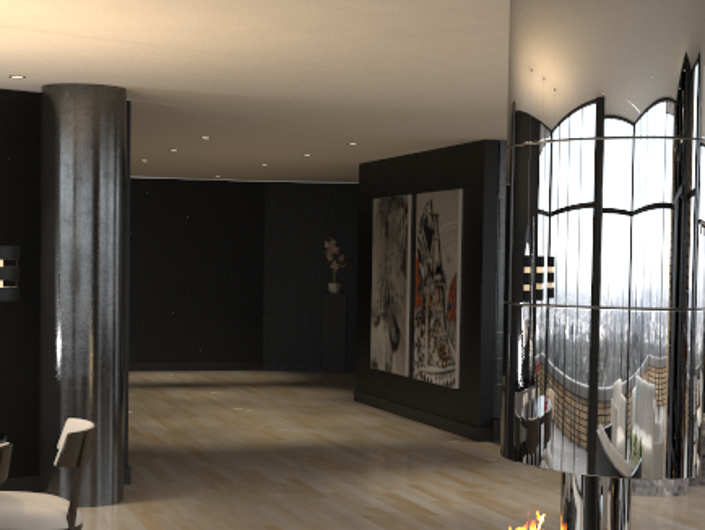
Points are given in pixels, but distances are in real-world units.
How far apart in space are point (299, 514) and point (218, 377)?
10.3 metres

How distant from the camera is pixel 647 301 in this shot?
4.96 m

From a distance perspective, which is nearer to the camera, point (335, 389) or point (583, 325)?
point (583, 325)

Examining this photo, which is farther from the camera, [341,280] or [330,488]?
[341,280]

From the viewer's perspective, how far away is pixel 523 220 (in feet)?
17.4

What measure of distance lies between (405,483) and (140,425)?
4.15 meters

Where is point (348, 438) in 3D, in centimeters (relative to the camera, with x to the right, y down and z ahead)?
(-4, 159, 1308)

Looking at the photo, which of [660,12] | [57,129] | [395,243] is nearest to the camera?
[660,12]

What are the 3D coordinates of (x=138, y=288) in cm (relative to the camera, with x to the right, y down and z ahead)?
(-302, 34, 2027)

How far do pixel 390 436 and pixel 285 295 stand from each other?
7.76 m

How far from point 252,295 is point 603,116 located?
627 inches

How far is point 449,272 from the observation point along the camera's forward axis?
13.7m

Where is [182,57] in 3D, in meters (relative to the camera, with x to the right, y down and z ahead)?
(-0.94, -1.14, 7.98)

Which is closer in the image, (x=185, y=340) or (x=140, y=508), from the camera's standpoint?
(x=140, y=508)

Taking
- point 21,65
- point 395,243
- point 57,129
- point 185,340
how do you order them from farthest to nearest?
point 185,340 > point 395,243 > point 57,129 > point 21,65

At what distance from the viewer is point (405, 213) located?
14.9m

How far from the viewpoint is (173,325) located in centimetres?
2042

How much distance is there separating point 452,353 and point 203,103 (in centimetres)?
428

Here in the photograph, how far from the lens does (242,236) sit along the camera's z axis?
2072 cm

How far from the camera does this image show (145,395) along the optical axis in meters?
16.7

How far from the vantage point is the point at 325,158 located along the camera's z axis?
1583 cm

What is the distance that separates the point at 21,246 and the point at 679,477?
5.86m

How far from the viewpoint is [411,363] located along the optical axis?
14718 millimetres
